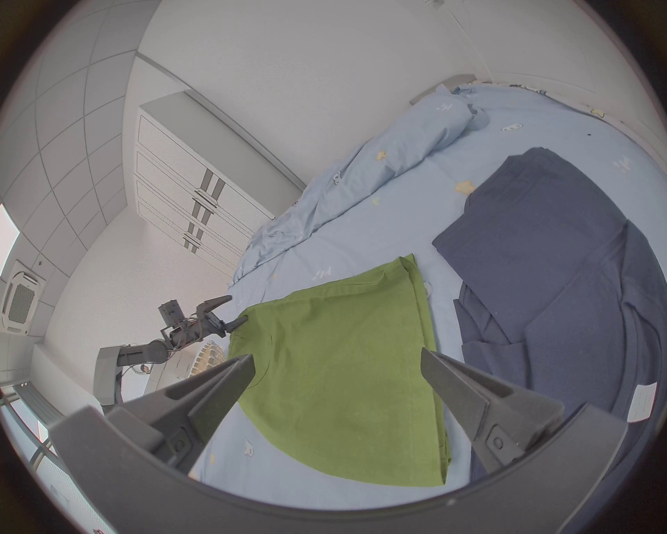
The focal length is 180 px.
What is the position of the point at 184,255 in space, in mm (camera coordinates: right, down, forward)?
(-2066, -184, 2078)

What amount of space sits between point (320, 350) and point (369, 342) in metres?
0.084

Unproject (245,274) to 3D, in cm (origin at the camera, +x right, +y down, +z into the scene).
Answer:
(-53.4, 3.9, 104.1)

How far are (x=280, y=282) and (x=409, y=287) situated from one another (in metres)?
0.437

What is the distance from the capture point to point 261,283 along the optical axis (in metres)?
0.713

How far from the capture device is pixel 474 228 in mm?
188

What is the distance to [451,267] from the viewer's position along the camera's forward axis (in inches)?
7.90

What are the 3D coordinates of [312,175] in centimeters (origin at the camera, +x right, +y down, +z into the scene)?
(-18.7, -84.4, 152.5)

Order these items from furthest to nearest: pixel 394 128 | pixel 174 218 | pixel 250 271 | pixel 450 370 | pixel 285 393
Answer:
pixel 174 218
pixel 250 271
pixel 394 128
pixel 285 393
pixel 450 370

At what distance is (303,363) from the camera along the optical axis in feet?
0.867

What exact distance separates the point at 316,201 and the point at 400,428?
64.1 cm

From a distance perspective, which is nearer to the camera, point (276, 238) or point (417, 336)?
point (417, 336)

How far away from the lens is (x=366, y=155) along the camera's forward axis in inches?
19.38

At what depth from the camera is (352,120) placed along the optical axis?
1084mm

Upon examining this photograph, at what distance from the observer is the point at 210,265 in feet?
7.235

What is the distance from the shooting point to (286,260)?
25.34 inches

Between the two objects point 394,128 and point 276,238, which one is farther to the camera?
point 276,238

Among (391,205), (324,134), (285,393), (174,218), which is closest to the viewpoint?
(285,393)

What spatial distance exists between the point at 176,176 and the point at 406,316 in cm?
186.9

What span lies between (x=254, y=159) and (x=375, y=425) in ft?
5.810

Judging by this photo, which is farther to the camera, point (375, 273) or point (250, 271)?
point (250, 271)

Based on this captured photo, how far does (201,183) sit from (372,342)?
1648mm

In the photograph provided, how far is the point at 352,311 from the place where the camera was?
0.864ft
